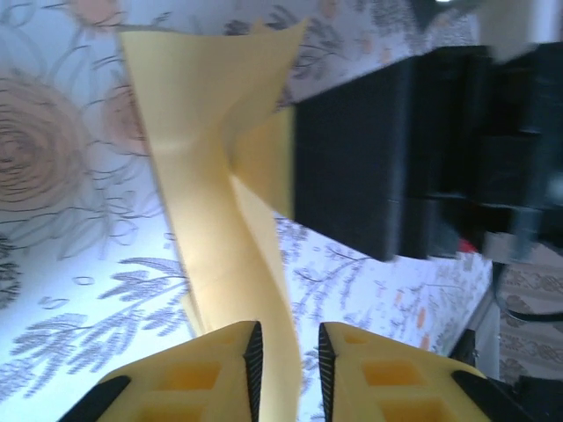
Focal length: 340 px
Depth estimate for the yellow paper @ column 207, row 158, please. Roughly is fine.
~15 centimeters.
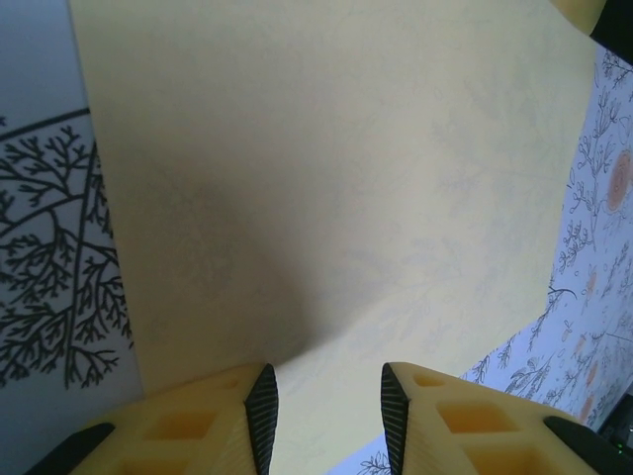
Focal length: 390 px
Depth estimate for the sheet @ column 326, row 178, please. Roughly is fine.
~9 centimeters.
